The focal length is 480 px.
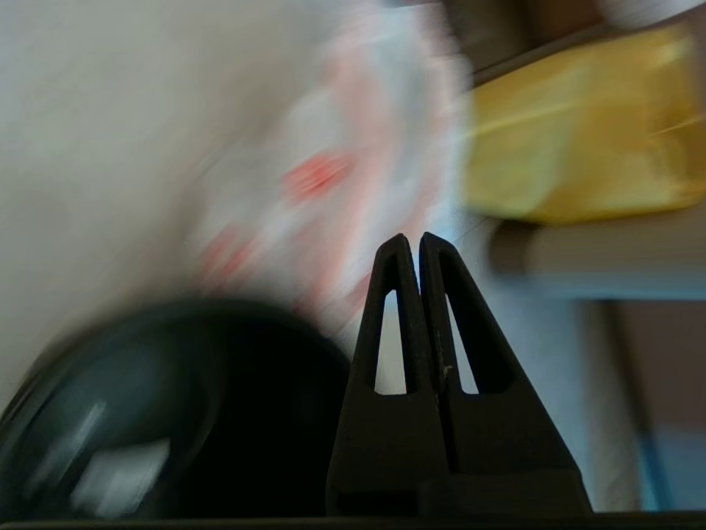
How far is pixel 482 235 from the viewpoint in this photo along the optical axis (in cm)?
82.6

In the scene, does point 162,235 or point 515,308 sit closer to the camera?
point 162,235

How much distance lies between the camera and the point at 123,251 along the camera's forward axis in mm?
554

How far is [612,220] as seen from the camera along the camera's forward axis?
0.633 metres

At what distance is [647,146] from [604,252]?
0.558 ft

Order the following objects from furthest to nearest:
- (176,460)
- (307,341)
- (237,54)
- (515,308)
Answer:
(515,308) → (237,54) → (176,460) → (307,341)

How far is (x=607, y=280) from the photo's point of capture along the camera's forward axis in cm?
64.7

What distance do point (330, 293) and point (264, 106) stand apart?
319mm

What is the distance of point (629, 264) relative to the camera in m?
0.614

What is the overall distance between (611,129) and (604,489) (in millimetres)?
861

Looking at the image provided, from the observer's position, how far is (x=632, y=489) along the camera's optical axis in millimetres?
1088

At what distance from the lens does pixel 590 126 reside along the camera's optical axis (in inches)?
20.98

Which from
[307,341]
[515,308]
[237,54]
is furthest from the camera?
[515,308]

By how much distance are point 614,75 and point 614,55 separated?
0.064ft

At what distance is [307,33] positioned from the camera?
721 mm

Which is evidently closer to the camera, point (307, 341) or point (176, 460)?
point (307, 341)

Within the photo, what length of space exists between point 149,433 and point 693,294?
2.176 ft

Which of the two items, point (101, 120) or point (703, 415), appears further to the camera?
point (703, 415)

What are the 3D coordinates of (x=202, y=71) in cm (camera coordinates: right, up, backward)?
(-19.4, 25.0, -62.4)

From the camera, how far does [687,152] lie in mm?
536

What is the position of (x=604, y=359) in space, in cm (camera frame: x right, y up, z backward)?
(58.8, -22.1, -108.5)

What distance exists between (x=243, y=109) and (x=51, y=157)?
0.786 ft

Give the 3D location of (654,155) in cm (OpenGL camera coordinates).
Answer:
(33.8, 12.2, -51.9)
